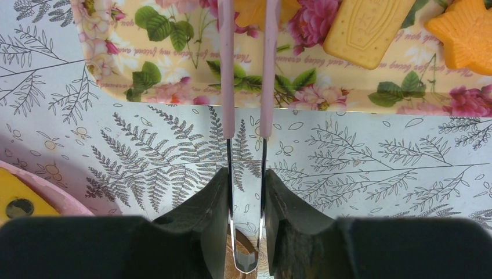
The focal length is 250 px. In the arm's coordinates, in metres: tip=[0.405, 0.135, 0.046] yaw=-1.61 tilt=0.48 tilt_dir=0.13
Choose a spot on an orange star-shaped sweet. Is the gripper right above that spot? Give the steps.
Orange star-shaped sweet: pixel (253, 11)
Spot straight below the gripper: (252, 145)
Gap right in the picture: about 0.002 m
Gap up in the picture: about 0.088 m
Picture right, in the arm's axes = (cos(yaw), sin(yaw)) = (cos(-1.61), sin(-1.61)) = (-0.039, -0.999)
Picture up, in the arm's axes = (-sin(yaw), cos(yaw)) = (0.999, -0.039)
Move = gap right * picture right + gap up * picture up = 0.002 * (-0.039, -0.999) + 0.088 * (0.999, -0.039) = (0.088, -0.005) m
Goal = tip + move = (0.405, 0.135) + (0.088, -0.005) = (0.493, 0.130) m
Distance to move = sqrt(0.088^2 + (-0.005)^2) = 0.088 m
Lined up (within 0.02 m)? 0.088 >= 0.02, so no
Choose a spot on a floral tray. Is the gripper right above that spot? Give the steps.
Floral tray: pixel (149, 39)
Spot straight below the gripper: (252, 145)
Gap right in the picture: about -0.064 m
Gap up in the picture: about 0.075 m
Picture right, in the arm's axes = (cos(yaw), sin(yaw)) = (cos(-1.61), sin(-1.61)) = (-0.039, -0.999)
Picture up, in the arm's axes = (-sin(yaw), cos(yaw)) = (0.999, -0.039)
Move = gap right * picture right + gap up * picture up = -0.064 * (-0.039, -0.999) + 0.075 * (0.999, -0.039) = (0.077, 0.061) m
Goal = tip + move = (0.405, 0.135) + (0.077, 0.061) = (0.482, 0.196) m
Distance to move = sqrt(0.077^2 + 0.061^2) = 0.098 m
Lined up (within 0.02 m)? 0.098 >= 0.02, so no
